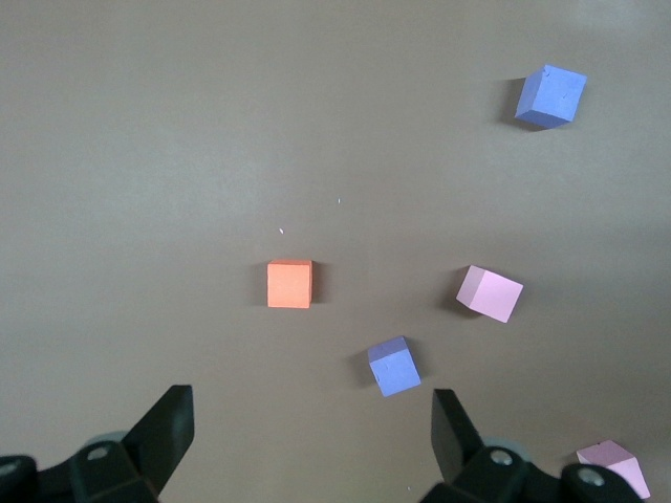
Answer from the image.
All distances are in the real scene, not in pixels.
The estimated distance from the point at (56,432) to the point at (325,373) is 0.462 metres.
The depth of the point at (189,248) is 0.634 metres.
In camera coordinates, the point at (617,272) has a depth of 0.638 metres.
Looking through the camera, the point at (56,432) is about 0.671 metres away.
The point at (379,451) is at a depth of 0.674 metres.
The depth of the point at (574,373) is 0.658 metres.
